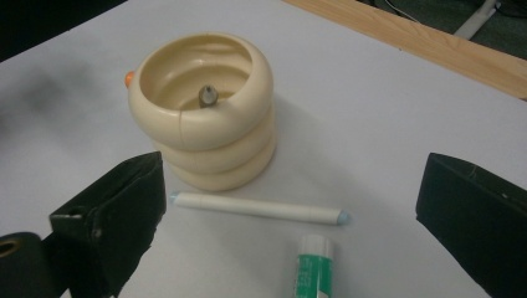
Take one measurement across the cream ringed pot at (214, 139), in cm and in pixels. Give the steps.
Real size ≈ 12.4 cm
Opposite edges: (166, 45), (262, 170)
Size in pixels = sqrt((262 - 166)^2 + (170 - 45)^2) = 158 px
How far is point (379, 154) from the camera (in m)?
0.249
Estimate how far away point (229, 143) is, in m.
0.180
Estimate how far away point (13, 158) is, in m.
0.279
